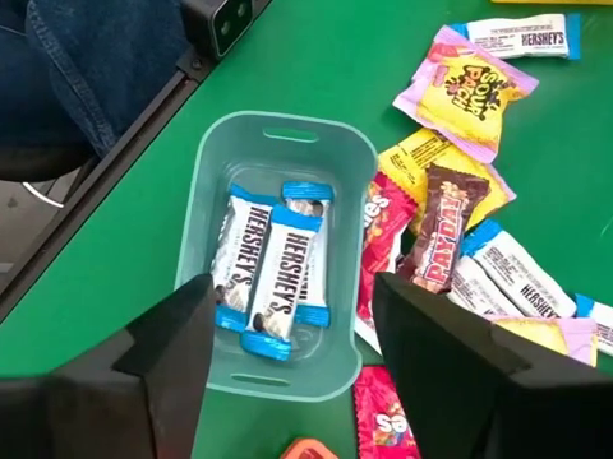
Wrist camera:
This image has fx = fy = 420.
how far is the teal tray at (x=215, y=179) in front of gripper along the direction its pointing Close to 16.7 cm.
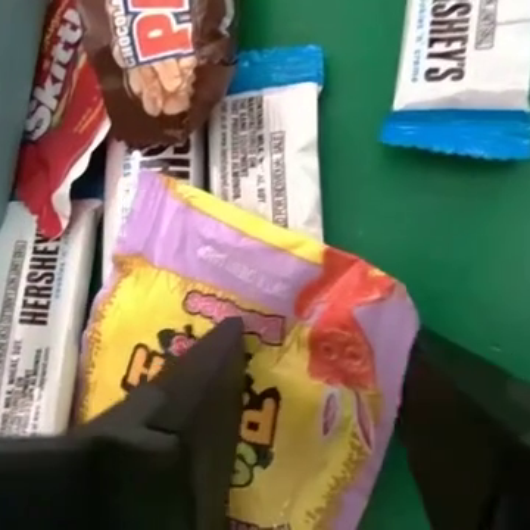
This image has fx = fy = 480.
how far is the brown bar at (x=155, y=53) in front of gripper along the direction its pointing Close to 2.2 cm.
